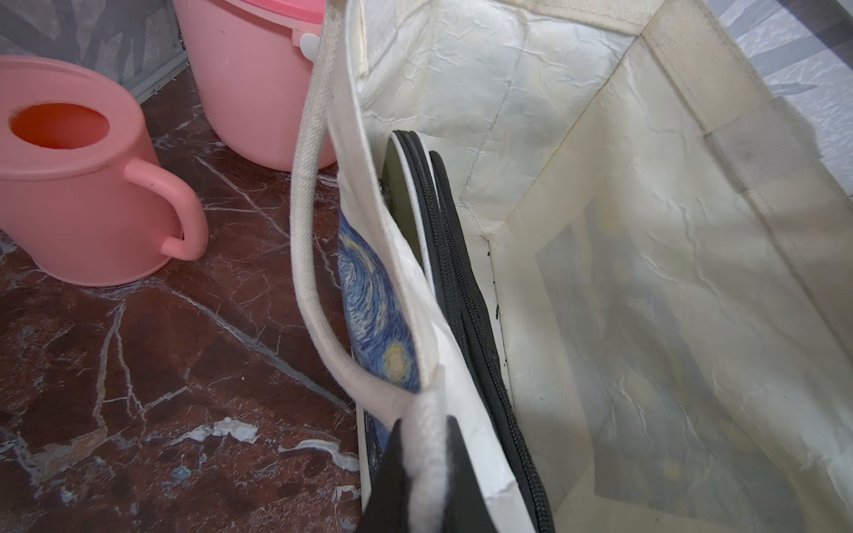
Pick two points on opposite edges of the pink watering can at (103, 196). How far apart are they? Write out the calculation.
True span ≈ 14.4 cm
Opposite edges: (103, 77), (103, 285)
Span in the image = 285 − 77 = 208 px
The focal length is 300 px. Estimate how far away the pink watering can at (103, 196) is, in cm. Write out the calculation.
Depth = focal length × true span ÷ span in the image = 300 × 14.4 ÷ 208 = 20.8 cm
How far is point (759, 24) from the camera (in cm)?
41.1
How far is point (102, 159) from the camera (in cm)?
17.5
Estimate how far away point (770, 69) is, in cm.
44.9
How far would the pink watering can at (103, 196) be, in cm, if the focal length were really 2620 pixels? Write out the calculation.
Depth = focal length × true span ÷ span in the image = 2620 × 14.4 ÷ 208 = 181.4 cm
